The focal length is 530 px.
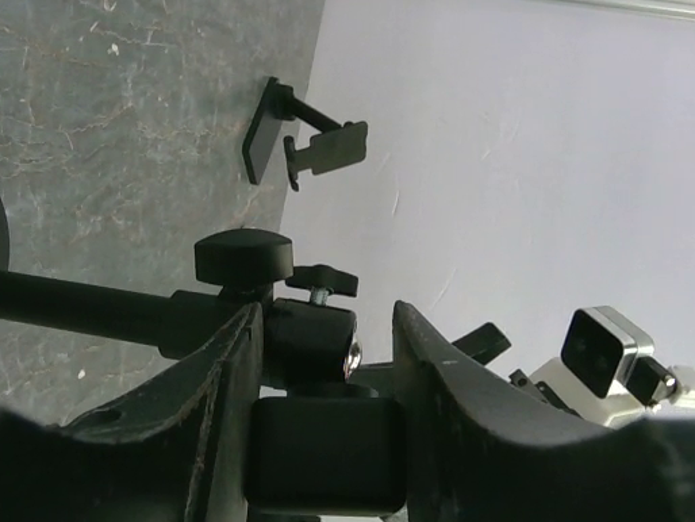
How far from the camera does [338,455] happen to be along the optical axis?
11.6 cm

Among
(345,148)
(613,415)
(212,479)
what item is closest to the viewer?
(212,479)

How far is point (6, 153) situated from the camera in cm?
23.8

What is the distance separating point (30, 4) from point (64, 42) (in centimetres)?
2.7

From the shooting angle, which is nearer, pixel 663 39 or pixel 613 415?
pixel 613 415

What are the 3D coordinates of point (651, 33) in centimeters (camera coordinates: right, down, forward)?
(46.0, -34.6, 80.0)

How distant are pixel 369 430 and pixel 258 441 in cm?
2.5

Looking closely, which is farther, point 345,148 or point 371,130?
point 371,130

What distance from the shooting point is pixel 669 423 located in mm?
35

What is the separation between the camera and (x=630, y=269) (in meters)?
0.797

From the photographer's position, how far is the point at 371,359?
0.827 metres

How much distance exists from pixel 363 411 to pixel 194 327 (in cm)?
6.7

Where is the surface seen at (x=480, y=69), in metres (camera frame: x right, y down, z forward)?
(0.207, -0.298, 0.822)

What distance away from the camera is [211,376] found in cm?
9.2

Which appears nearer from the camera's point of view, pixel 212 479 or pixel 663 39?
pixel 212 479

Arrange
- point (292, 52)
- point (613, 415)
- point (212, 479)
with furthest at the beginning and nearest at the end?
point (292, 52)
point (613, 415)
point (212, 479)

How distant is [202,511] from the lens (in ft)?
0.238

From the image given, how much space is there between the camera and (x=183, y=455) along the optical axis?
0.064 m

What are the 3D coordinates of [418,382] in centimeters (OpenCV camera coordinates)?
(1.3, 2.2, 9.6)

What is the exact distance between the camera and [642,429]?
0.035 metres

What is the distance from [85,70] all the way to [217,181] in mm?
227

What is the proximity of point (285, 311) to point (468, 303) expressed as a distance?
0.691 m

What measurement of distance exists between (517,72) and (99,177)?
693 millimetres
